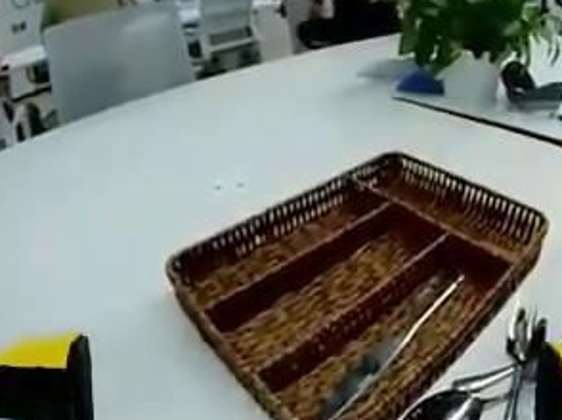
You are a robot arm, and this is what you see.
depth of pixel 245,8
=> 255.2 centimeters.
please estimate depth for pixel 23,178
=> 69.9 centimeters.
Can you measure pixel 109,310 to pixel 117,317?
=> 1.7 centimeters.
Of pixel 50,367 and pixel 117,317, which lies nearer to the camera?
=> Pixel 50,367.
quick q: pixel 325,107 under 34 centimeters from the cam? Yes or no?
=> No.
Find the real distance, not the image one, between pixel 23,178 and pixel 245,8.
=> 230.3 centimeters.
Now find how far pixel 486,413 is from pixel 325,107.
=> 69.5 centimeters.
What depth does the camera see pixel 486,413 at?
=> 26.9 centimeters.
